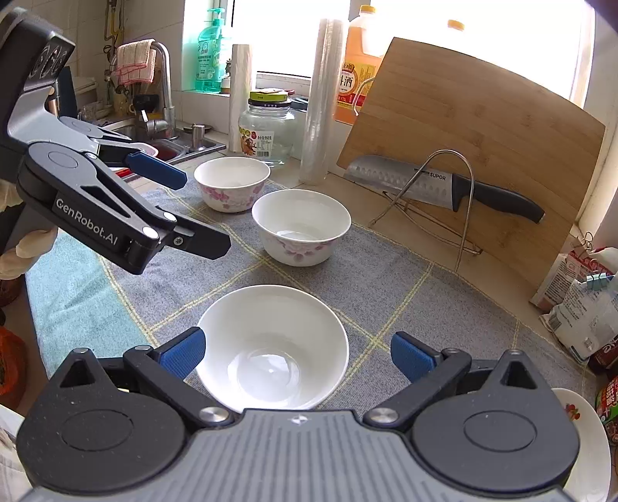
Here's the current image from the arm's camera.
distance from camera to the point at x=275, y=377 in inches? Just the number.
8.8
Which is closer to the camera if you compare the point at x=350, y=371 and the point at x=234, y=257?
point at x=350, y=371
From the camera's point of view, which is nearer: the point at x=455, y=363 or the point at x=136, y=48?
point at x=455, y=363
depth check: the point at x=244, y=221 vs the point at x=389, y=216, which is farther
point at x=389, y=216
dist the point at x=455, y=363 to the point at x=136, y=48 in inches? Just the number.
33.9
